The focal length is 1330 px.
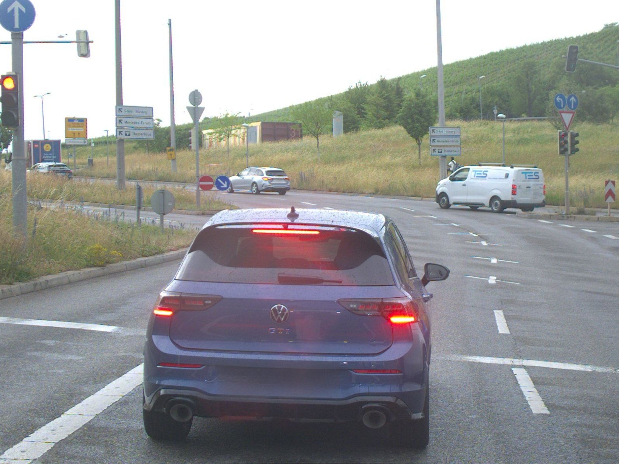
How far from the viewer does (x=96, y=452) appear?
310 inches

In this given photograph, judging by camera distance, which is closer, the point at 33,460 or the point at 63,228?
the point at 33,460

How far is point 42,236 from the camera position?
21.6m

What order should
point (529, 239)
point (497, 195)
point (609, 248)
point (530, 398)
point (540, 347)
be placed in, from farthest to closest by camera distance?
point (497, 195) > point (529, 239) > point (609, 248) > point (540, 347) > point (530, 398)

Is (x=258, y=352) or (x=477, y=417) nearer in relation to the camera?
(x=258, y=352)

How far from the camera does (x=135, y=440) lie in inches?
298

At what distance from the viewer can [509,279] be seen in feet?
77.5

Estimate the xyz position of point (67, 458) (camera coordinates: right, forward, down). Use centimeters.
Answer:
(-142, 777, 132)

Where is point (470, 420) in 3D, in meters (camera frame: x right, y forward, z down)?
(1.15, 9.47, 1.34)

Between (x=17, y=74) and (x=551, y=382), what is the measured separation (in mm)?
11843

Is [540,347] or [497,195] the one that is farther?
[497,195]

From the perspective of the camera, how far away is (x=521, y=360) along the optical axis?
514 inches

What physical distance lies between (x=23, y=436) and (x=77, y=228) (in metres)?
13.9

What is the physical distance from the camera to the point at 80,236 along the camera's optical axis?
21.9m

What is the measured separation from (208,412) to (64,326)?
7657 millimetres

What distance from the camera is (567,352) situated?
44.8 ft

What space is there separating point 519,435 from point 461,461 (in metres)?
1.18

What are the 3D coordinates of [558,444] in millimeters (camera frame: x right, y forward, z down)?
(1611, 8565, 1364)

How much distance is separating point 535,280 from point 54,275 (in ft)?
28.8

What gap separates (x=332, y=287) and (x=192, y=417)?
1.09m

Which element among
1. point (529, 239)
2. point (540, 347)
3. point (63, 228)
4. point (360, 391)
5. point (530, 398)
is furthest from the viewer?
point (529, 239)

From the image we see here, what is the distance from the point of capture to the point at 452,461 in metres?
7.74

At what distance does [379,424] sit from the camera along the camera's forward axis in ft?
24.6
